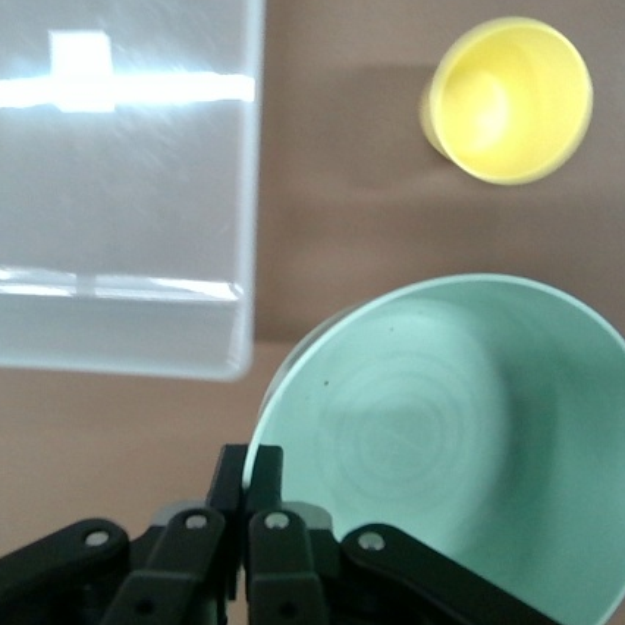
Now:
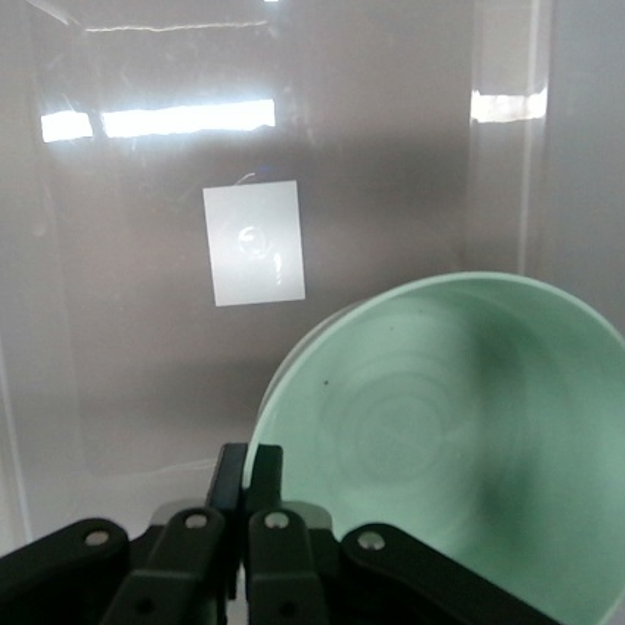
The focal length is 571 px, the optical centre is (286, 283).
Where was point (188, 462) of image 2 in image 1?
[33, 211]
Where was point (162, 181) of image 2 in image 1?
[22, 21]
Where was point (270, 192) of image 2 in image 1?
[87, 35]
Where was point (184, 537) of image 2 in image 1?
on the gripper
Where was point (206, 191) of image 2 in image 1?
[48, 30]
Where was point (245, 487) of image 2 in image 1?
on the gripper
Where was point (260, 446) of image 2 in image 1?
on the gripper
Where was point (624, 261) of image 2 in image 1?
[306, 99]
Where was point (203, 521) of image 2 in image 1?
on the gripper
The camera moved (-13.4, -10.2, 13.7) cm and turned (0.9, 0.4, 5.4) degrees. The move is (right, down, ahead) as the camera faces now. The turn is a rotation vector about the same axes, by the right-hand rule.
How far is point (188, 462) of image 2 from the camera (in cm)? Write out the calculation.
Same point in image 1: (33, 211)
Lens distortion: small
Corrected for the turn = (33, 211) rotated by (-0.9, -0.4, -5.4) degrees = (23, 244)
Parallax in y = 244 - 462 = -218 px
Pixels from centre = 244 - 283 = -39 px
Depth = (focal length · move down - pixels from centre · move ahead) / parallax = (571 · (-10.2) - (-39) · 13.7) / (-218) = (-5824.2 - (-534.3)) / (-218) = -5289.9 / (-218) = 24.3 cm
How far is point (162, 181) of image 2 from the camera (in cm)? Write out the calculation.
Same point in image 1: (22, 21)
Lens distortion: small
Corrected for the turn = (22, 21) rotated by (-0.9, -0.4, -5.4) degrees = (-4, 57)
Parallax in x = -4 - 162 = -166 px
Pixels from centre = -4 - 286 = -290 px
Depth = (focal length · move right - pixels from centre · move ahead) / parallax = (571 · (-13.4) - (-290) · 13.7) / (-166) = (-7651.4 - (-3973)) / (-166) = -3678.4 / (-166) = 22.2 cm
